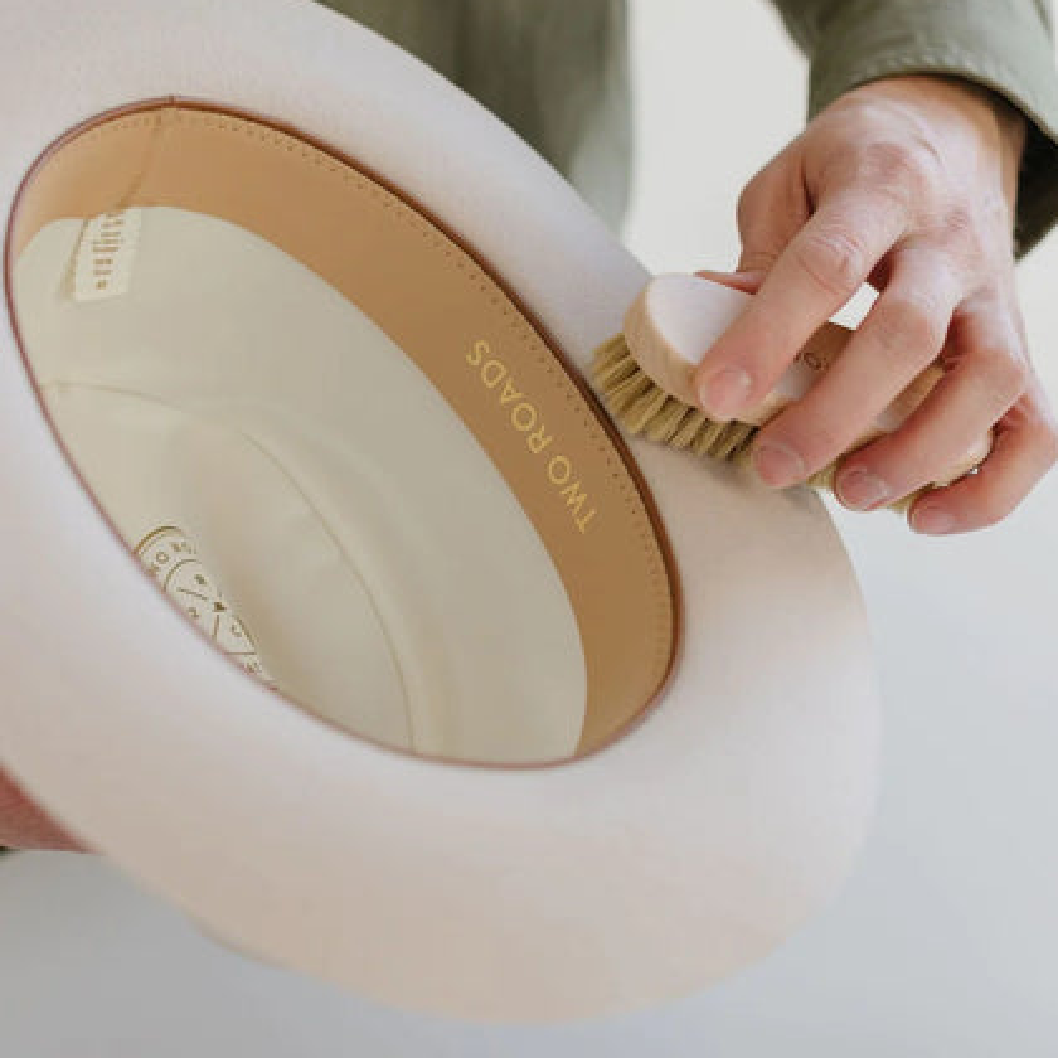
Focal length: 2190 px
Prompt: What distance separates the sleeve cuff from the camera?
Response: The sleeve cuff sits about 61.6 centimetres away.

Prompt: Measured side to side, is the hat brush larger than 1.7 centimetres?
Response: yes

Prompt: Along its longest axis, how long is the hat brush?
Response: Approximately 9.6 centimetres.

